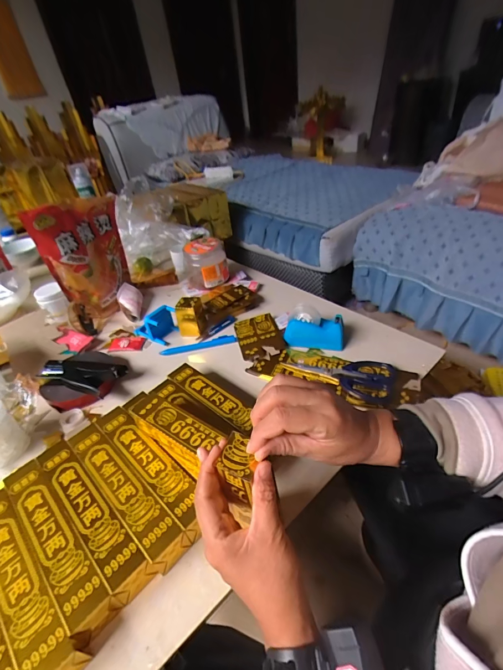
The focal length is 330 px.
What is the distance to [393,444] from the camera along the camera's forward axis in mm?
330

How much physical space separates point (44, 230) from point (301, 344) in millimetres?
557

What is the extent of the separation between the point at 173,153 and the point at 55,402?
2144 millimetres

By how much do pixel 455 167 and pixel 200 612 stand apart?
1557 mm

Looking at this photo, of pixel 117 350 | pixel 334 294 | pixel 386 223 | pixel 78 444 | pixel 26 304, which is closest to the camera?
pixel 78 444

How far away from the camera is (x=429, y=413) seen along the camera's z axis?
0.341 metres

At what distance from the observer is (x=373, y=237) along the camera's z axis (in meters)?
1.295

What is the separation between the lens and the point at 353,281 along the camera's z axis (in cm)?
147.8

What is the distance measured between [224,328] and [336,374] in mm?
274

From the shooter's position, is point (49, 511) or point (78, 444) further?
point (78, 444)

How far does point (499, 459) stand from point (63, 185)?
1854 millimetres

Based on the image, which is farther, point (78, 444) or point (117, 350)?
point (117, 350)

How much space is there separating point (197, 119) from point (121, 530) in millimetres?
2689

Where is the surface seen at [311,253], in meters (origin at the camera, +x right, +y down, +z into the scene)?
(0.240, -0.324, 1.312)

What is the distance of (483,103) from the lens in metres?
1.720

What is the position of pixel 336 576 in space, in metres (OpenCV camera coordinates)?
(0.204, 0.578, 0.788)

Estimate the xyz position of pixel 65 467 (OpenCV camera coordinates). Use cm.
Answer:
(-25.4, 18.0, 44.9)

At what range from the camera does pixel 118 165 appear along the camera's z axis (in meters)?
2.112

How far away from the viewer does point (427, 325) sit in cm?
123.2

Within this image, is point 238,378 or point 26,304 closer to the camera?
point 238,378

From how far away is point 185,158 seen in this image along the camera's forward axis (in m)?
2.255

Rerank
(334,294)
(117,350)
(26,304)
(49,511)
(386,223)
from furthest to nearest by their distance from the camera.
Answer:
(334,294) > (386,223) > (26,304) > (117,350) > (49,511)

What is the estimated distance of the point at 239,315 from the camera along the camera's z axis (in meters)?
0.759
